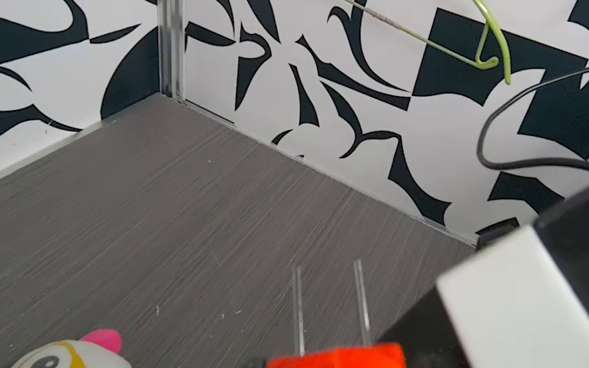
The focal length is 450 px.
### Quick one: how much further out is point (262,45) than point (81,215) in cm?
Approximately 15.4 cm.

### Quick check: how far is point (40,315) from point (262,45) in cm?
Approximately 49.8 cm.

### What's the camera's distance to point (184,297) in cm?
Approximately 55.8 cm.

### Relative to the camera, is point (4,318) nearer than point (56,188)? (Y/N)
Y.

